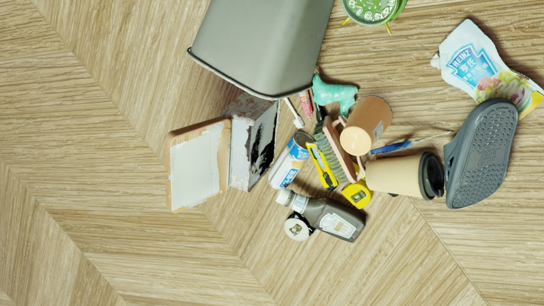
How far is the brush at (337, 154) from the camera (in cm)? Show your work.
Opposite edges: (321, 121), (354, 182)
True size across the line of sight: about 13.7 cm
Apparent size = sqrt((354 - 321)^2 + (182 - 121)^2) = 69 px
Focal length: about 540 px
Distance = focal length * true size / apparent size = 540 * 13.7 / 69 = 107.2 cm
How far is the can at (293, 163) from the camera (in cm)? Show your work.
Opposite edges: (308, 134), (272, 188)
True size across the line of sight: about 13.7 cm
Apparent size = sqrt((308 - 272)^2 + (188 - 134)^2) = 65 px
Distance = focal length * true size / apparent size = 540 * 13.7 / 65 = 113.8 cm
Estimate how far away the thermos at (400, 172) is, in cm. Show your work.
Opposite edges: (366, 184), (443, 172)
True size across the line of sight: about 15.1 cm
Apparent size = sqrt((443 - 366)^2 + (184 - 172)^2) = 78 px
Distance = focal length * true size / apparent size = 540 * 15.1 / 78 = 104.5 cm
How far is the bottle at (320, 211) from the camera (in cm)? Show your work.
Opposite edges: (275, 199), (364, 227)
True size across the line of sight: about 20.0 cm
Apparent size = sqrt((364 - 275)^2 + (227 - 199)^2) = 93 px
Distance = focal length * true size / apparent size = 540 * 20.0 / 93 = 116.1 cm
